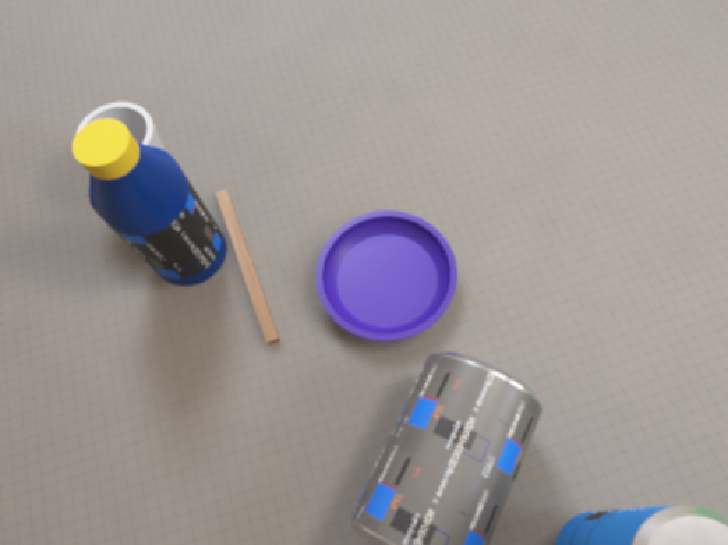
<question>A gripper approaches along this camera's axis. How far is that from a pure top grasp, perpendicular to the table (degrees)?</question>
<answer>24</answer>
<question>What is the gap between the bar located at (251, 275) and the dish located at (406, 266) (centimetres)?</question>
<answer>4</answer>
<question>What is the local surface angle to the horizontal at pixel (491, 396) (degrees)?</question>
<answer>9</answer>
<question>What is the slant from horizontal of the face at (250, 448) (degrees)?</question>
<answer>0</answer>
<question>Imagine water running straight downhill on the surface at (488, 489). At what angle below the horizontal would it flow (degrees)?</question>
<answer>40</answer>
